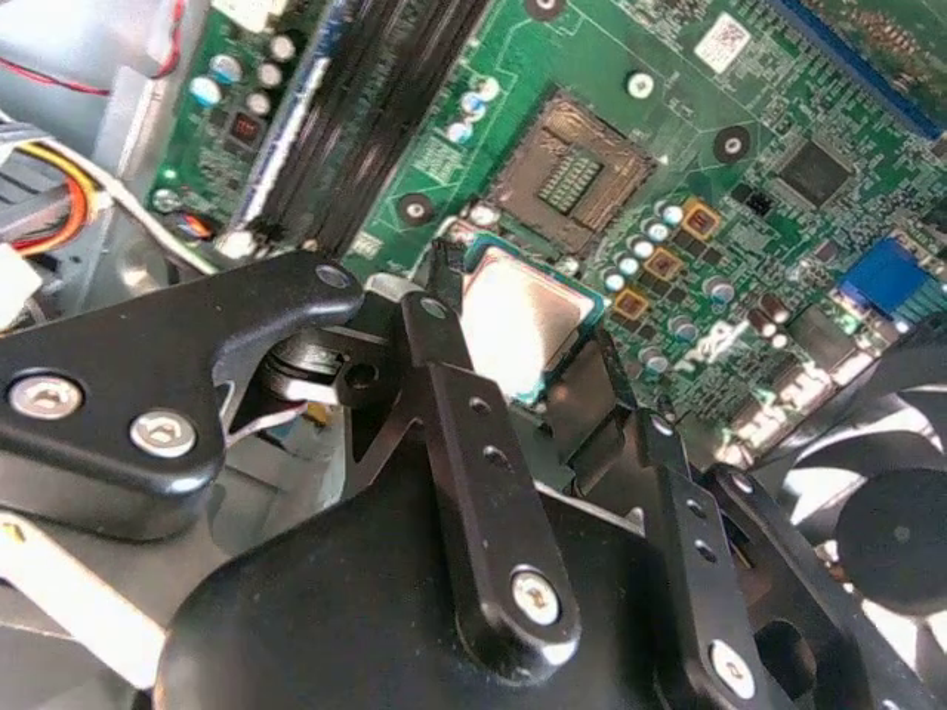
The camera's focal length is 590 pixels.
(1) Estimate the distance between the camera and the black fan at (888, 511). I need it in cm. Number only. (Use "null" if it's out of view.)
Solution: 14.7
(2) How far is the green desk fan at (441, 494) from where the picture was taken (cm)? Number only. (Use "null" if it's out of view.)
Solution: null
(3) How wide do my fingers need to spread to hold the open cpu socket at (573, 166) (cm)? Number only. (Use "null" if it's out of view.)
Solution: 4.0
